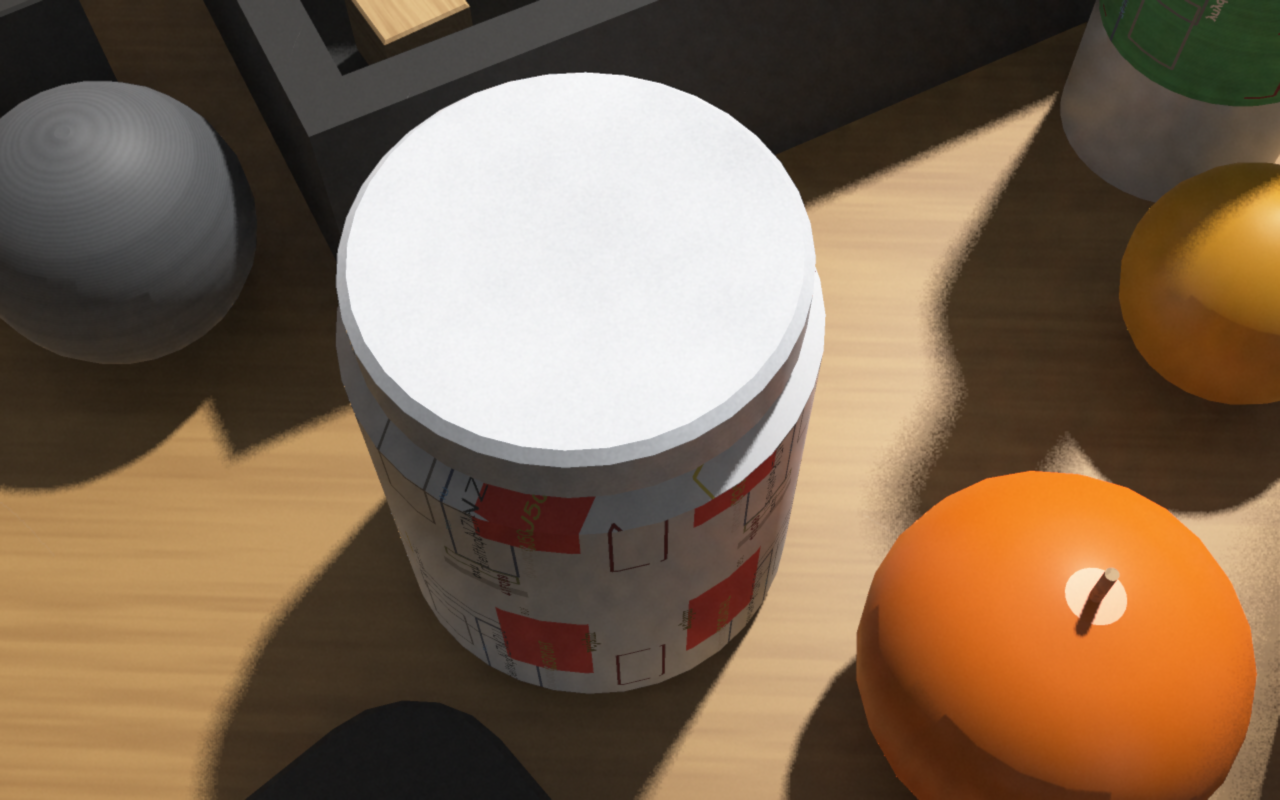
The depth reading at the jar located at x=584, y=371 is 0.23 metres.
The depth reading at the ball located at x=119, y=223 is 0.31 metres.
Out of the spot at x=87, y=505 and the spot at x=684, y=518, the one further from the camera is the spot at x=87, y=505.
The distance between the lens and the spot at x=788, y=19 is 0.35 metres.
